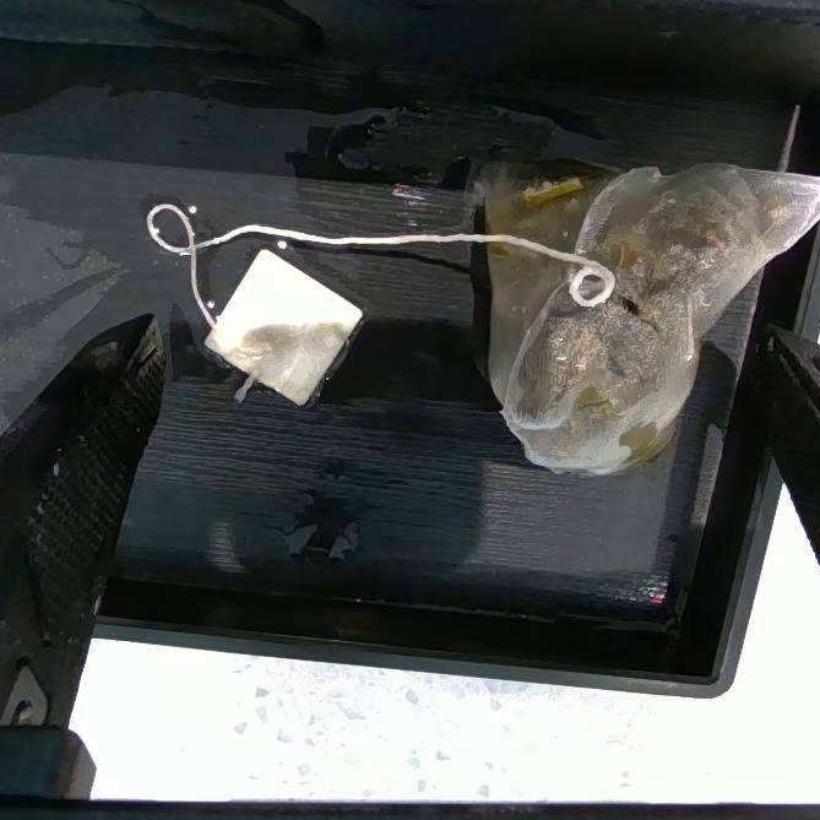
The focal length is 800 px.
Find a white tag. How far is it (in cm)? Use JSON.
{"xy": [283, 324], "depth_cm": 14.4}
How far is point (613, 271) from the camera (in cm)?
11.8
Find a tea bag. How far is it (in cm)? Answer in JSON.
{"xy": [626, 316], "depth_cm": 11.9}
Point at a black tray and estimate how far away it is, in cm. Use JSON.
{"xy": [466, 661], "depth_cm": 15.4}
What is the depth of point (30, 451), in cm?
8.7
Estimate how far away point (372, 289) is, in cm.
14.4
